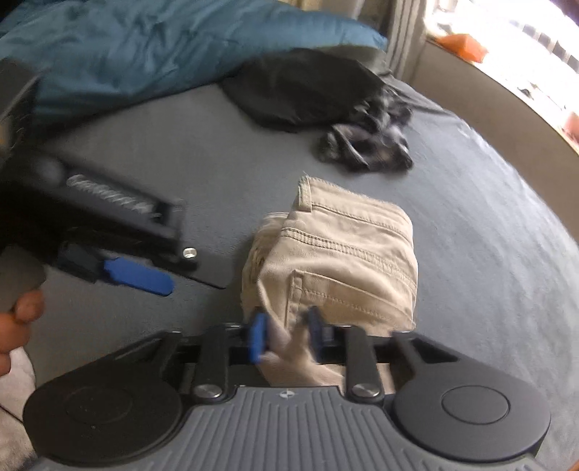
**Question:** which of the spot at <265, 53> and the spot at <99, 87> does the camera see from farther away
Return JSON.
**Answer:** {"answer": "spot at <265, 53>"}

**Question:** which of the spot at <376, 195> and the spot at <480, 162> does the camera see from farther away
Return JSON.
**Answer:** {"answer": "spot at <480, 162>"}

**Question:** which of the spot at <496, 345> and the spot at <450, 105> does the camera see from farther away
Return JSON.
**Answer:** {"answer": "spot at <450, 105>"}

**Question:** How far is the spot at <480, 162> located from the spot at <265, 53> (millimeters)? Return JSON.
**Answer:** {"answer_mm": 550}

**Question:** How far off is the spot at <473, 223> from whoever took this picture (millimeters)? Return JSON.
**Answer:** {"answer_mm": 367}

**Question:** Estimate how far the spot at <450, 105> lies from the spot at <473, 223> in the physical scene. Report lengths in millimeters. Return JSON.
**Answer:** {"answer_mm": 1124}

